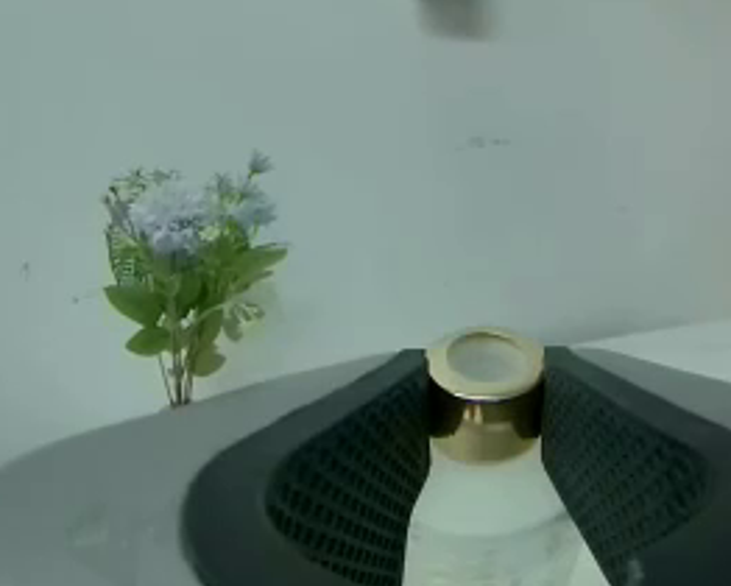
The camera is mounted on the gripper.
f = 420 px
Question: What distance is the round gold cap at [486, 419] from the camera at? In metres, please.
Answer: 0.11 metres.

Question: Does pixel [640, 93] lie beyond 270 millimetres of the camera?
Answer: Yes.

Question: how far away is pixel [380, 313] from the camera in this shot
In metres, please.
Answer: 0.54 metres.

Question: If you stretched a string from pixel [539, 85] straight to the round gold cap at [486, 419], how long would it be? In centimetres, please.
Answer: 54 centimetres.

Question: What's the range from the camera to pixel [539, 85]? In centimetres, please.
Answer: 50 centimetres.

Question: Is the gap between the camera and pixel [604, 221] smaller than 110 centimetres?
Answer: Yes.

